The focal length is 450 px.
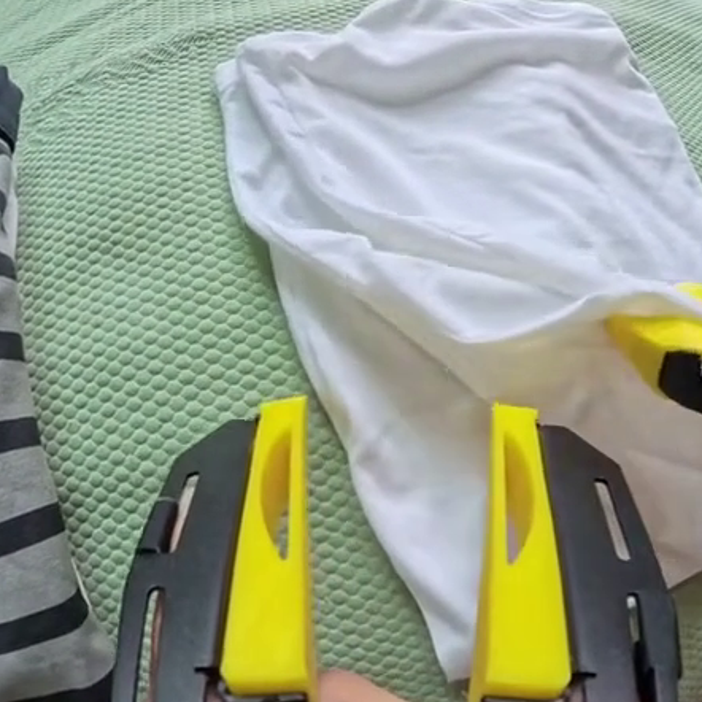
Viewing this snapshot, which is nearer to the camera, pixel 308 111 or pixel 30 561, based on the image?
pixel 30 561

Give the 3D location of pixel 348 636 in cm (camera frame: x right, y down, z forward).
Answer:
(-0.4, 13.8, 19.0)

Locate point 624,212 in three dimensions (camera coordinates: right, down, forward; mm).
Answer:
(184, -103, 267)

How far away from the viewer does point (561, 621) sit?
0.198ft

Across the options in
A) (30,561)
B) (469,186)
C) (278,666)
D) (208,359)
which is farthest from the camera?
(469,186)

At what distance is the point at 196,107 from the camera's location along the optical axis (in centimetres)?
27.7

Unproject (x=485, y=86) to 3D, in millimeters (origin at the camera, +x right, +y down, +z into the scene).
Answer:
(90, -194, 287)

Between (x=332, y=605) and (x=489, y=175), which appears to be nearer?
(x=332, y=605)

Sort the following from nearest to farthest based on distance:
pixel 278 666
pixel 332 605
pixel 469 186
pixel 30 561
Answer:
pixel 278 666, pixel 30 561, pixel 332 605, pixel 469 186

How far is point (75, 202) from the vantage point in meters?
0.24

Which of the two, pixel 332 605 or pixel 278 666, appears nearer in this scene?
pixel 278 666

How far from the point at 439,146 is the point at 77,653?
339 mm

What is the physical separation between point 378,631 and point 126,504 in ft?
0.46

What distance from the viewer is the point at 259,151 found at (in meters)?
0.26

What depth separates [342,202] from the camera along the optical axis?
23.6cm

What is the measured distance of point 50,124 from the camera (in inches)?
10.71

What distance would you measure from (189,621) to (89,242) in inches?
9.46

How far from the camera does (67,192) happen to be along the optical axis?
247mm

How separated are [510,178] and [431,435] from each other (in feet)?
0.58

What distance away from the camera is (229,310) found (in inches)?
9.01

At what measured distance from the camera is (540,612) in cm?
6.2

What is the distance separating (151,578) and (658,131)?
40.1cm

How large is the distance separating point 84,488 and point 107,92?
273mm
